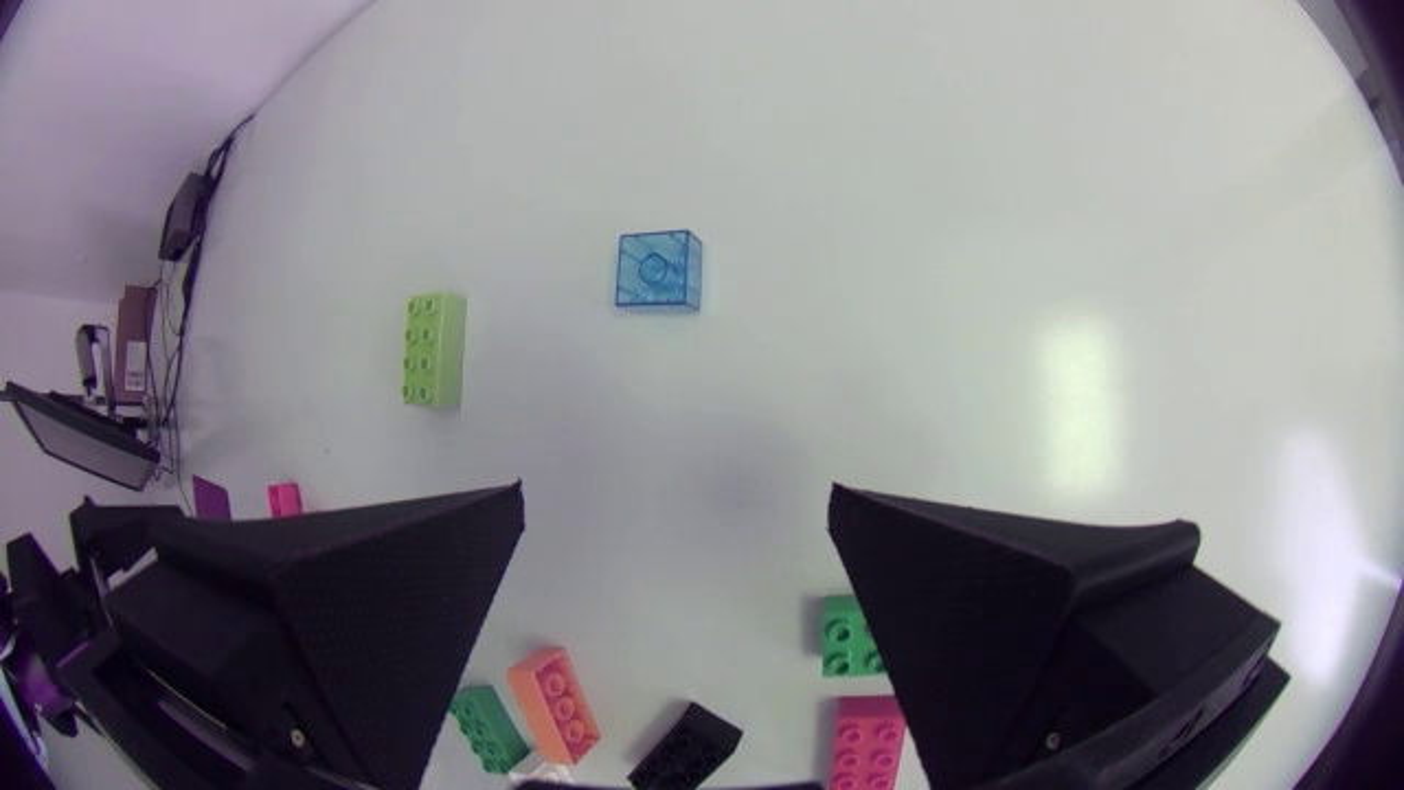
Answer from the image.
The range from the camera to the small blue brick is 202 mm.
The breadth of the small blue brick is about 35 mm.
